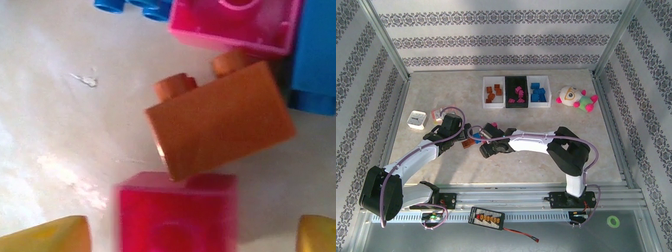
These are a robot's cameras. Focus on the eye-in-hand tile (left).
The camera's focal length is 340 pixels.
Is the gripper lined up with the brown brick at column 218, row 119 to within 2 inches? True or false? True.
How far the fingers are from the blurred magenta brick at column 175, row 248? 0.008 meters.
